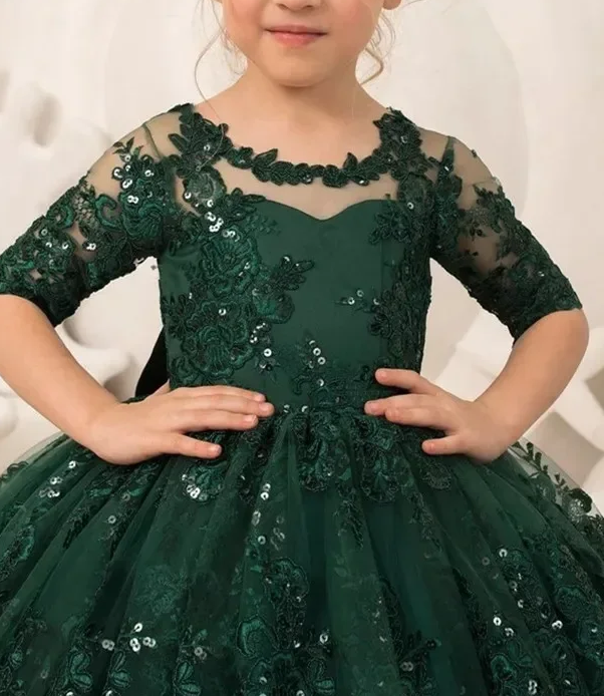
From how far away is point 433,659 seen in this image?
1012 mm

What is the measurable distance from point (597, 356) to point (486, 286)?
0.70 m

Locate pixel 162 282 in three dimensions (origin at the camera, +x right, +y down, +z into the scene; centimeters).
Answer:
(-13, -6, 127)

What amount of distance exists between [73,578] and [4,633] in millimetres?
70

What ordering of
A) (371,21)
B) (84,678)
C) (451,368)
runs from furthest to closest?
(451,368)
(371,21)
(84,678)

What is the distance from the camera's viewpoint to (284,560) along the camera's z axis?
1.03m

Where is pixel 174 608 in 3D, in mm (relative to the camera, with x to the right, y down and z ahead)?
(-98, 199, 1022)

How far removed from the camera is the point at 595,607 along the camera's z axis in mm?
1131

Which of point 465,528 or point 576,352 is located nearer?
point 465,528

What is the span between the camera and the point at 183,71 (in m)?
2.00

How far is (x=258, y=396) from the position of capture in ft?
3.78

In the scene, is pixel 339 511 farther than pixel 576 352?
No

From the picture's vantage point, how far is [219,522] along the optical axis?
107 centimetres

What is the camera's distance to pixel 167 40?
2016 millimetres

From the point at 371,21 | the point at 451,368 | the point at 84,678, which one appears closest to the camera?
the point at 84,678

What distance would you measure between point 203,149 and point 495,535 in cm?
44

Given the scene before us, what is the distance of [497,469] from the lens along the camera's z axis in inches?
49.8

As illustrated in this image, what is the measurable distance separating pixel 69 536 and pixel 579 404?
1046 mm

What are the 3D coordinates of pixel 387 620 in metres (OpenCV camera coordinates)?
(0.06, 0.20, 1.01)

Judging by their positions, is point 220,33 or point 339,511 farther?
point 220,33

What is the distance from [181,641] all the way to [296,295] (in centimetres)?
33

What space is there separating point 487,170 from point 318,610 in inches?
20.4

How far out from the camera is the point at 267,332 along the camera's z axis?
118cm
